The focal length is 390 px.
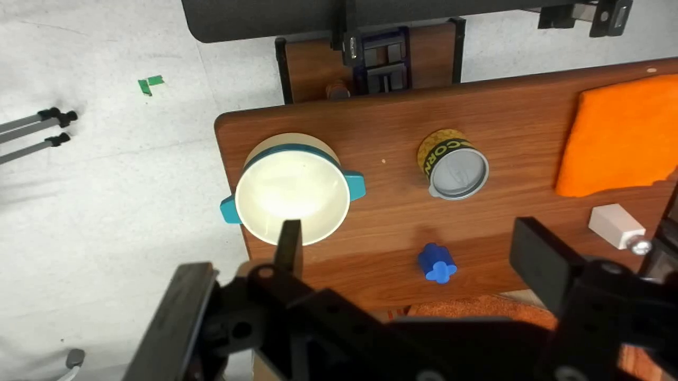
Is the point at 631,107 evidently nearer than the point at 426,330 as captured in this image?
No

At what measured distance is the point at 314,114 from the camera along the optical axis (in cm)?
43.8

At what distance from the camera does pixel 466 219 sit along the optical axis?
1.774 feet

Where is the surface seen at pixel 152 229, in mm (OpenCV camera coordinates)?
(-661, 136, 1367)

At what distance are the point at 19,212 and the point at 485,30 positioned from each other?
1.553 meters

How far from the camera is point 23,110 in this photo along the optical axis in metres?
1.098

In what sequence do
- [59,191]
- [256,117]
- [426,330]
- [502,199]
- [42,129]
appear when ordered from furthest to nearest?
[59,191]
[42,129]
[502,199]
[256,117]
[426,330]

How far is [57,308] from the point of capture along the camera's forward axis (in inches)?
59.76

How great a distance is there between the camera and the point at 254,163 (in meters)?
0.392

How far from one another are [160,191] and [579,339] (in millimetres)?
1369

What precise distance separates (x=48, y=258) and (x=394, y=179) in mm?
1440

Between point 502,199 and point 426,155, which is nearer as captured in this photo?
point 426,155

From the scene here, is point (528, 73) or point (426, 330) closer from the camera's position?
point (426, 330)

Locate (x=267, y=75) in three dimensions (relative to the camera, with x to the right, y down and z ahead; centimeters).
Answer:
(-20.9, -33.2, 111.6)

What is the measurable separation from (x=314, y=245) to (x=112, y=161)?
37.93 inches

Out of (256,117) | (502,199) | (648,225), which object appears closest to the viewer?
(256,117)

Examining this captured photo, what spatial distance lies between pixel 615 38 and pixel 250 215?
1236 mm

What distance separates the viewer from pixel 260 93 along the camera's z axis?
45.02 inches

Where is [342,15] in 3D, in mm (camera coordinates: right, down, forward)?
(3, -179, 396)

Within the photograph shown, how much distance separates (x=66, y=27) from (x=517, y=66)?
1.239 meters

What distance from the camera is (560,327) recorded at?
0.085 m

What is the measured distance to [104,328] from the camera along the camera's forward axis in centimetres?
160.6

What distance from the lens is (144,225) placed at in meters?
1.354
